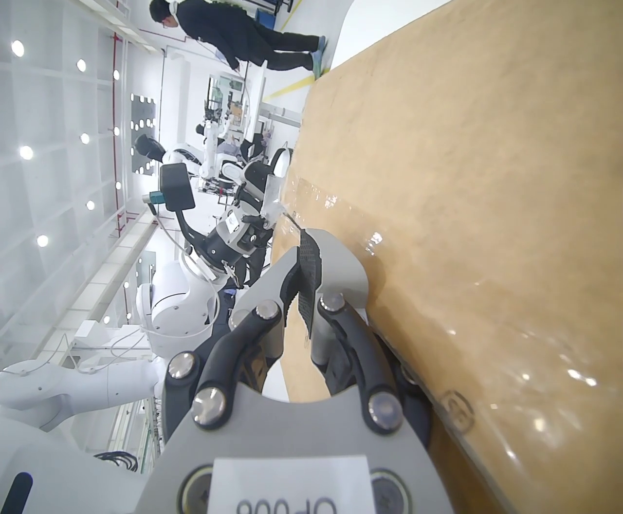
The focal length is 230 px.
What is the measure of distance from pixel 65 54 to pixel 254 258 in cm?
622.0

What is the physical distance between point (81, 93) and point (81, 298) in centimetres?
405.2

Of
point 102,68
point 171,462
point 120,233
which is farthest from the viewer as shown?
point 120,233

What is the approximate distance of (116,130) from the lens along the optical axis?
5.342 m

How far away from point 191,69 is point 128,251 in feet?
15.106

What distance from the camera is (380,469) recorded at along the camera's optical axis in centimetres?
4.6

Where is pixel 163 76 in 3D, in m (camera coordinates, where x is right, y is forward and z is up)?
(-3.381, 5.299, 3.974)

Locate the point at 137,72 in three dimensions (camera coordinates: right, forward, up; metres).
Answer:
(-4.016, 5.236, 4.079)

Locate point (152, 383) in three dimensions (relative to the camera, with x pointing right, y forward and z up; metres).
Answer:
(-0.299, 0.436, -0.271)

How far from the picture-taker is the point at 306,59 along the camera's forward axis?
217.8 centimetres

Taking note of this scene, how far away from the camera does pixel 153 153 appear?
1816mm

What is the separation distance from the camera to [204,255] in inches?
12.49

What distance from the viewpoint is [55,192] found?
392.1cm

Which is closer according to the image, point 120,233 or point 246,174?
point 246,174

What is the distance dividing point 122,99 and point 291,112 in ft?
19.093

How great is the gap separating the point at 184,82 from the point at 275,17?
263.5 centimetres

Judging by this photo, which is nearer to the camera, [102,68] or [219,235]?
[219,235]

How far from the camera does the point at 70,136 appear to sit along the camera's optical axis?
410.2cm

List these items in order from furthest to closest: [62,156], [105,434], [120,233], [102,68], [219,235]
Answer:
[120,233] → [102,68] → [62,156] → [105,434] → [219,235]

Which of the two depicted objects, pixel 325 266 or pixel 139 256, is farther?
pixel 139 256

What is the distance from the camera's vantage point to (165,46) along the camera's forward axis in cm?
516.5

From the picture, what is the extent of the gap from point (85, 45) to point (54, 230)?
359.9 centimetres

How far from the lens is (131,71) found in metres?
5.206
